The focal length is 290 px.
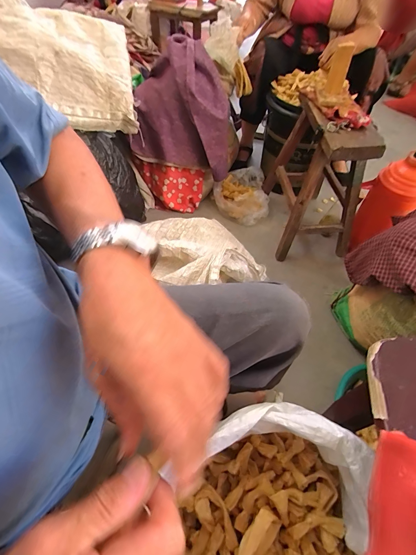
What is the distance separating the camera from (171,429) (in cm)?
17.2

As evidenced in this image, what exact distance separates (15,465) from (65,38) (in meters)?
0.935

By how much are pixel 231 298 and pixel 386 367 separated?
221 mm

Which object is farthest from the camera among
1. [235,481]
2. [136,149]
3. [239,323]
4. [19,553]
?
[136,149]

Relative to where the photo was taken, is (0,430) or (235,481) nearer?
(0,430)

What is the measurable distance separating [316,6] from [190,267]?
1.217 meters

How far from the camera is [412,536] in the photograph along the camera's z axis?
0.887 feet

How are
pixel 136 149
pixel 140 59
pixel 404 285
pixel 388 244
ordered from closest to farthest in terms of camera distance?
pixel 404 285, pixel 388 244, pixel 136 149, pixel 140 59

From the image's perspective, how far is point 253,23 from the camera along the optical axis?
3.959 ft

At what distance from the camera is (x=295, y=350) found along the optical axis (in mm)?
396

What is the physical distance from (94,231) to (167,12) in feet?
6.801

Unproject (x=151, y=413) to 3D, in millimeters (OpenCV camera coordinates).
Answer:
(-34, 81, 172)

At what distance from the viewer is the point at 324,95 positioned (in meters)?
0.875

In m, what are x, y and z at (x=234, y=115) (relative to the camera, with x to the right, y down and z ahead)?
(0.127, -0.768, 1.363)

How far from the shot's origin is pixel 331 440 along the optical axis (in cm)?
36.8

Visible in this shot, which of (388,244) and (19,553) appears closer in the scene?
(19,553)

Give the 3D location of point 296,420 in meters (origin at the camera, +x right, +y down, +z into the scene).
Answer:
(0.117, 0.190, 0.380)

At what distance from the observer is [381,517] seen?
11.61 inches

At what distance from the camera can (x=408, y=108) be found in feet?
6.339

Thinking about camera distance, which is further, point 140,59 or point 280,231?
point 140,59

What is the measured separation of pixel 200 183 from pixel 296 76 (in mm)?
508

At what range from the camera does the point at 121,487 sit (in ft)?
0.574

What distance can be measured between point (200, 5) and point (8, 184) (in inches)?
75.16
